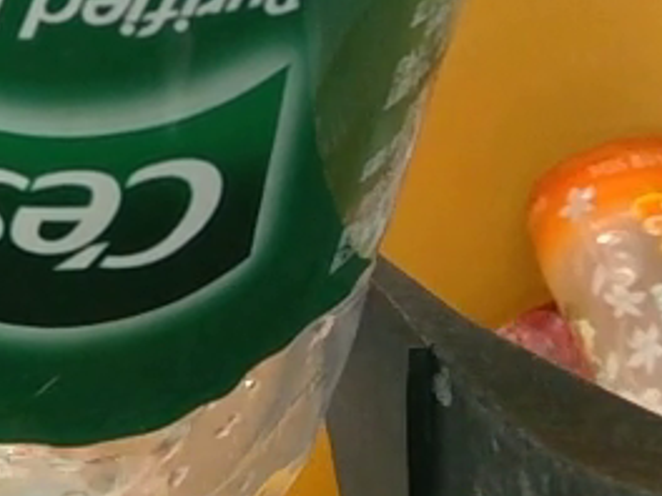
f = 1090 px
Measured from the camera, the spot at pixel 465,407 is 3.6 inches away.
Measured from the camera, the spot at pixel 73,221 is 3.3 inches away.
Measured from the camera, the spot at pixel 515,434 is 3.3 inches away.
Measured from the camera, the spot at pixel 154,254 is 3.5 inches away.
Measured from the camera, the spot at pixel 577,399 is 3.8 inches away.
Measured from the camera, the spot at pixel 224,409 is 4.3 inches away.
